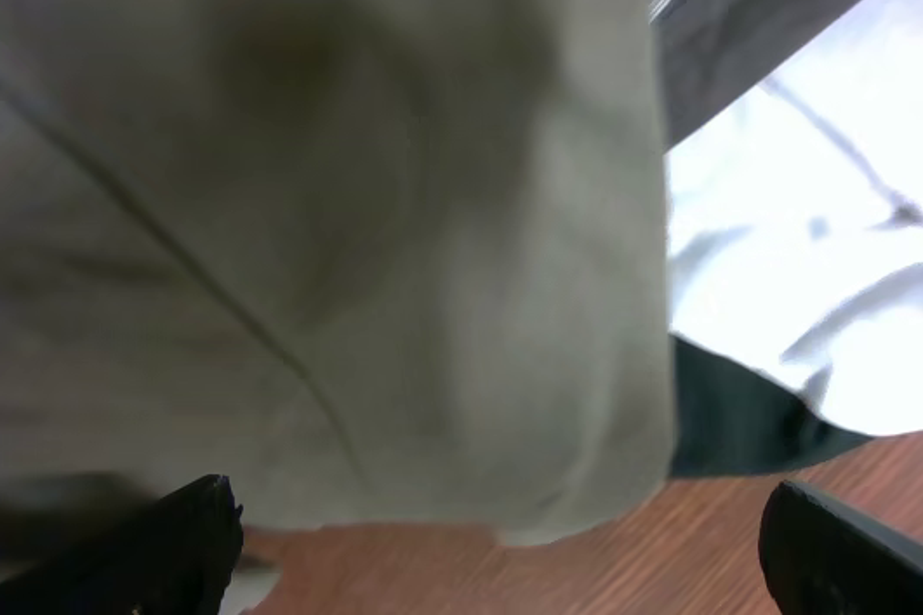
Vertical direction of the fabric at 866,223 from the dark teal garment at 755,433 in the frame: up
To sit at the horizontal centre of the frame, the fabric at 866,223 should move left.
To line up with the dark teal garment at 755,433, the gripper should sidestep right.
